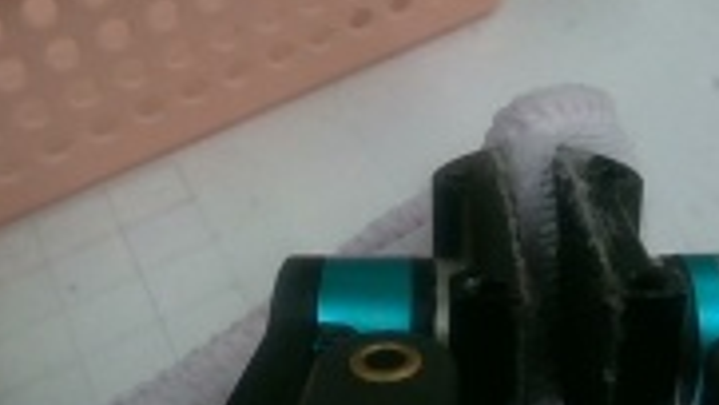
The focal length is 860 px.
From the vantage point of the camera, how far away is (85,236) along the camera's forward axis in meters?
0.277

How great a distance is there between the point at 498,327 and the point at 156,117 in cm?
21.7

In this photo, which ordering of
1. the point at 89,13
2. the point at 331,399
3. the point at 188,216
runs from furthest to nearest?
1. the point at 188,216
2. the point at 89,13
3. the point at 331,399

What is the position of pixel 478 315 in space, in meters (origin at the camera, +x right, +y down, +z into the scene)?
(0.011, 0.011, 0.080)

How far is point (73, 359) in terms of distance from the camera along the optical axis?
0.814 feet

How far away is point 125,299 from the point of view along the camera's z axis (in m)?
0.258

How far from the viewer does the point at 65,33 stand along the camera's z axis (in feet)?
0.802

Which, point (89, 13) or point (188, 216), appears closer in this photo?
point (89, 13)

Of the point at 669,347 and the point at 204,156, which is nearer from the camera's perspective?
the point at 669,347

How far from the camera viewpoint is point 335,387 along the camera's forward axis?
69 millimetres

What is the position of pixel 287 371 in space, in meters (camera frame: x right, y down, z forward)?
(-0.006, 0.015, 0.079)

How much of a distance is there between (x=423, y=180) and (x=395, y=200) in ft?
0.039

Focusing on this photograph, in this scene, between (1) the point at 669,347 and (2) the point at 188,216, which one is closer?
(1) the point at 669,347

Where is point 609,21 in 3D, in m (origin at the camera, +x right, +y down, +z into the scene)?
(0.093, -0.067, 0.311)

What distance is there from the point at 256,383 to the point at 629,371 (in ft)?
0.114

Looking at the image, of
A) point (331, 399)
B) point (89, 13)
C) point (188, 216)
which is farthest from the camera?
point (188, 216)

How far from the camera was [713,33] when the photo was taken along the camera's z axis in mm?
299

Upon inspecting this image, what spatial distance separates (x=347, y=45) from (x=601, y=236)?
218mm

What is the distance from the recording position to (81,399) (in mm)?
239

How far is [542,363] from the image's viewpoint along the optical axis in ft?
0.347

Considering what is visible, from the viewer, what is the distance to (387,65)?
311mm

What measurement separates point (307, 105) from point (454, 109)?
0.051 metres

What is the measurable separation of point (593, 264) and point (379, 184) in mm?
189
